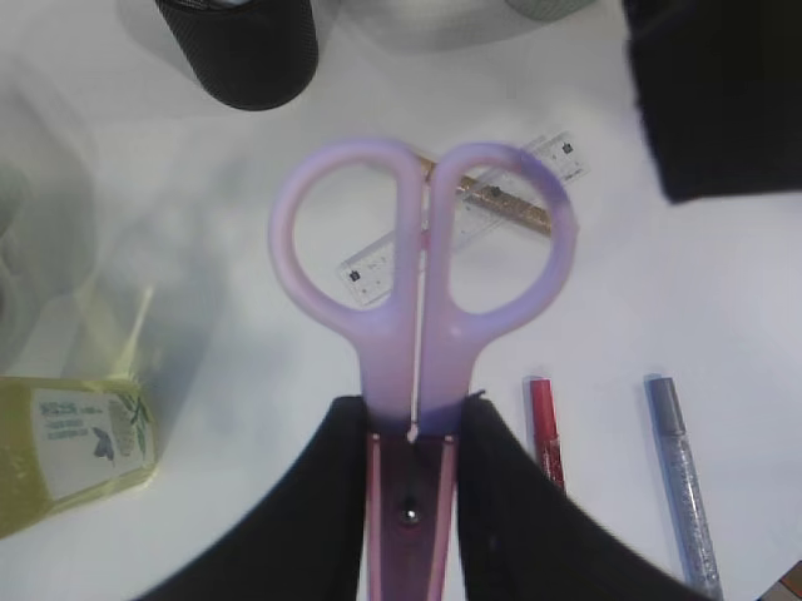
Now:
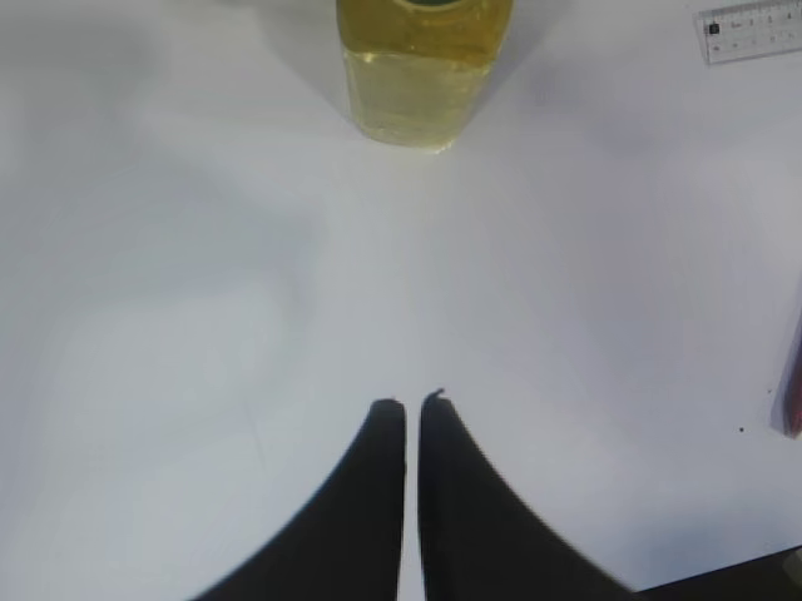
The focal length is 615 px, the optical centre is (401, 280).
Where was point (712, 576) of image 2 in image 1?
out of view
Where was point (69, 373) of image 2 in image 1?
out of view
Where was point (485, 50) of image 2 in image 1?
[31, 512]
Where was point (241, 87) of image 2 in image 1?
out of view
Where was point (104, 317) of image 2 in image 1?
out of view
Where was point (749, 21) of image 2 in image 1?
[383, 256]
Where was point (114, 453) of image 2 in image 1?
out of view
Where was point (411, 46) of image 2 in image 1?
out of view
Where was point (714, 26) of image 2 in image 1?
[355, 274]
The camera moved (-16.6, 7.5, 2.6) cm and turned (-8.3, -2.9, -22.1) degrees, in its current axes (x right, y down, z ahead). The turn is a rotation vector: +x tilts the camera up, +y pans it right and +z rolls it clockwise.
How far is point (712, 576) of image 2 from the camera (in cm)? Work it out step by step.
Same point in image 1: out of view, so can't triangulate
Estimated depth: about 33.5 cm
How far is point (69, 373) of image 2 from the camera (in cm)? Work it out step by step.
Same point in image 1: out of view, so can't triangulate
Estimated depth: about 32.6 cm
